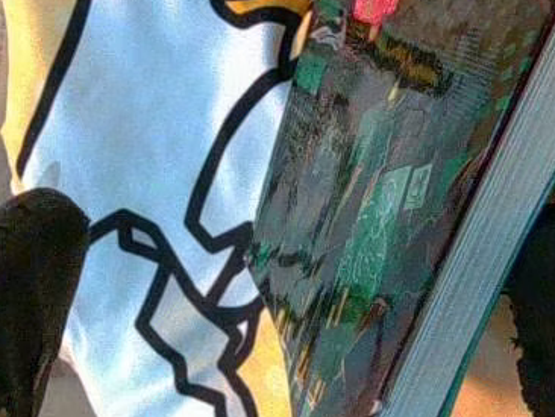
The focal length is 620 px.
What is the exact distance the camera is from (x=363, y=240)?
0.124m

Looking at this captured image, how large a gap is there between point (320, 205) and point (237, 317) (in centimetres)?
10.0

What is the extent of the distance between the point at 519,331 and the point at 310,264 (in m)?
0.068

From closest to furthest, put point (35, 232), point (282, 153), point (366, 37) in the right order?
1. point (35, 232)
2. point (366, 37)
3. point (282, 153)

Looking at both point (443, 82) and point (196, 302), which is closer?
point (443, 82)

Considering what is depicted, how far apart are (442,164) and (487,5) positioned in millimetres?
25

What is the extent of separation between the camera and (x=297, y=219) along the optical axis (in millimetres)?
178

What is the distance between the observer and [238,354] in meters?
0.242

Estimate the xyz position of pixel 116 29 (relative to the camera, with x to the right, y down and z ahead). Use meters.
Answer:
(-0.066, -0.072, 0.243)

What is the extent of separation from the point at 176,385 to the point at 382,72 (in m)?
0.167

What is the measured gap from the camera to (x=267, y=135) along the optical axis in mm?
233

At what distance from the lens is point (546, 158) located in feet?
0.277

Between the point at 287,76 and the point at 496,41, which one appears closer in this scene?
the point at 496,41

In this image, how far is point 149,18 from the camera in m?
0.242

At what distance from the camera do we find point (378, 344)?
100 mm

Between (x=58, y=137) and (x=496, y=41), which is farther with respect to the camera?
(x=58, y=137)

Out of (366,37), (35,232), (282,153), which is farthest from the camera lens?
(282,153)

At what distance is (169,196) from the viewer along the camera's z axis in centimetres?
25.3

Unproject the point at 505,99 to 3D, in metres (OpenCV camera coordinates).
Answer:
(0.030, -0.014, 0.082)

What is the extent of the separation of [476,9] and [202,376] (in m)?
0.191

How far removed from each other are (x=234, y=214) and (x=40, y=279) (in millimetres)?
165

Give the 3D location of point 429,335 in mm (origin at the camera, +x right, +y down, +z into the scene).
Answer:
(22, 19, 93)

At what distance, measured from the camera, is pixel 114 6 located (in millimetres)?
242
